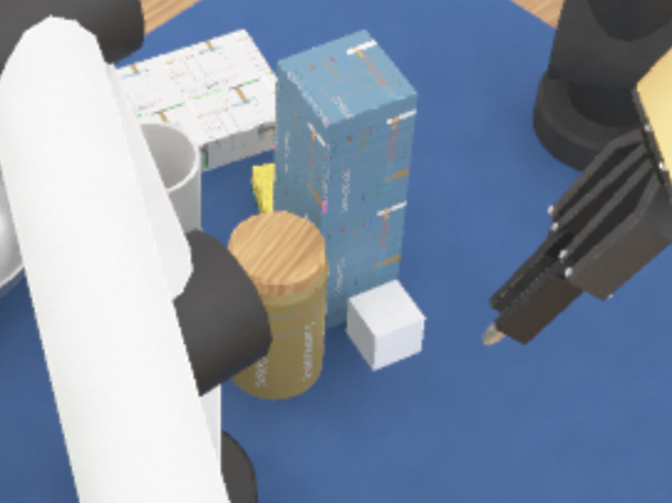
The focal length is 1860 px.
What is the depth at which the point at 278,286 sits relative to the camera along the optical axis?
1.210 m

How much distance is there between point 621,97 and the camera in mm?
1421

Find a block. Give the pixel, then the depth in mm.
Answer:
(385,325), 1307 mm

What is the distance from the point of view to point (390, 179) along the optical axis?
4.128 ft

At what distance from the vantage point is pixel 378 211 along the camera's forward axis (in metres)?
1.278

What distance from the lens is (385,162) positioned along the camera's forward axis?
4.072 ft
